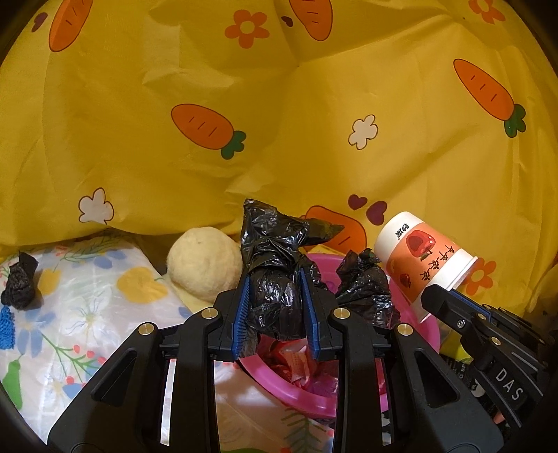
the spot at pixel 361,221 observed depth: 401 millimeters.
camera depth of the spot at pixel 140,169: 304 millimeters.
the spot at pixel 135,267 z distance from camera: 279 millimeters.
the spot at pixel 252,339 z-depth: 104 millimeters.
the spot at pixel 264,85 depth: 378 millimeters.
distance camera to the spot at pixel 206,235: 362 millimeters.
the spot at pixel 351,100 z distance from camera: 341 millimeters.
